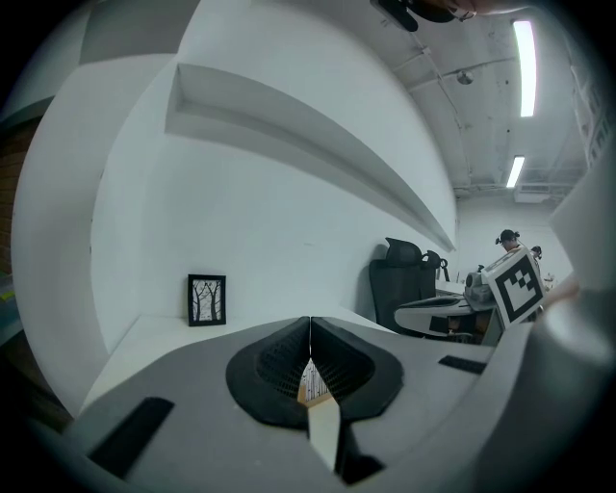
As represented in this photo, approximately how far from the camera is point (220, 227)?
406mm

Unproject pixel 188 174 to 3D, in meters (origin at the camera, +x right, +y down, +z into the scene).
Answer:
(-0.363, -0.215, 0.336)

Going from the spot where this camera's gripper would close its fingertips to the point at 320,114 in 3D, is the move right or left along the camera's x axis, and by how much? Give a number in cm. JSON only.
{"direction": "right", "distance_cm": 3.2}

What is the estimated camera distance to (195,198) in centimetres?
35.8

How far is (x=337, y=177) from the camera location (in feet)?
2.13

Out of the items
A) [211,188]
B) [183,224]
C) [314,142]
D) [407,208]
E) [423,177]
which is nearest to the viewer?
[183,224]

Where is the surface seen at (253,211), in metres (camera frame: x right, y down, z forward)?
(-0.185, -0.116, 0.458)

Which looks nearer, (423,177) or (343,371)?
(343,371)

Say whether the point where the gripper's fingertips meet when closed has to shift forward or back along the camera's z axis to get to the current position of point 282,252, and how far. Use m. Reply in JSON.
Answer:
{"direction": "forward", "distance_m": 0.414}

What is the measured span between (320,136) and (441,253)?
3.04 meters

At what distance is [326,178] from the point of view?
614 mm

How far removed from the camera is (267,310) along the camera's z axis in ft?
1.63

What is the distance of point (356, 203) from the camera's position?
28.80 inches

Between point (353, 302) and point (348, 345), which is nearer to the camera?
point (348, 345)

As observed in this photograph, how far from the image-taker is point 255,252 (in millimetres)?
470

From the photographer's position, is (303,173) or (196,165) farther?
(303,173)

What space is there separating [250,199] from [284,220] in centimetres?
13.8

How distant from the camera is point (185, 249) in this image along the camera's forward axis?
1.150 ft

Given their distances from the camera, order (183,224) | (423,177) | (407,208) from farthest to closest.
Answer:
(407,208)
(423,177)
(183,224)

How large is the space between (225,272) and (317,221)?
39.3cm

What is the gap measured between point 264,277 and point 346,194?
0.54 m

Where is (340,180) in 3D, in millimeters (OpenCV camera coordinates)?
(150, -319, 661)

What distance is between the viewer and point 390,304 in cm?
76.5

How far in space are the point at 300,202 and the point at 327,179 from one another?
187mm

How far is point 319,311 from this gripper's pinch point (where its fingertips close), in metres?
0.58

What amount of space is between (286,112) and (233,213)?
393 mm

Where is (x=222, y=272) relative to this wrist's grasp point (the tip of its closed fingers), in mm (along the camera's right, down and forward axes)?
(-279, 31, 304)
